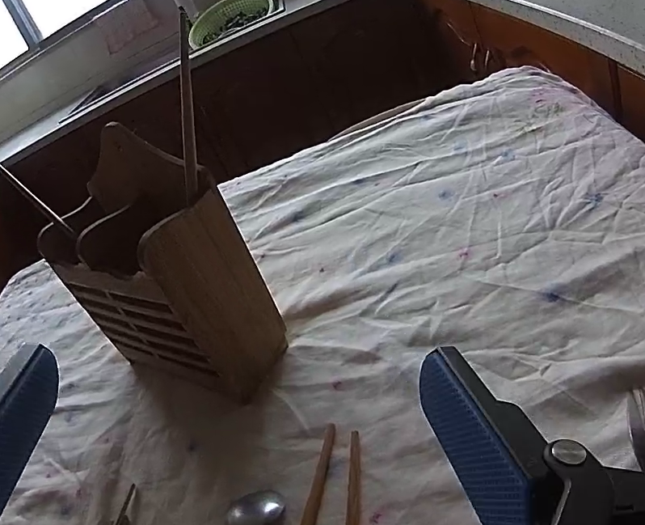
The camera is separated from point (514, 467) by 0.078 m.
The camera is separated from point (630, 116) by 0.471 m.
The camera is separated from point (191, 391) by 0.350 m.
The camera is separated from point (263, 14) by 1.407 m.
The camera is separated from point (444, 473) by 0.237 m.
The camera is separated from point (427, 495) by 0.231 m.
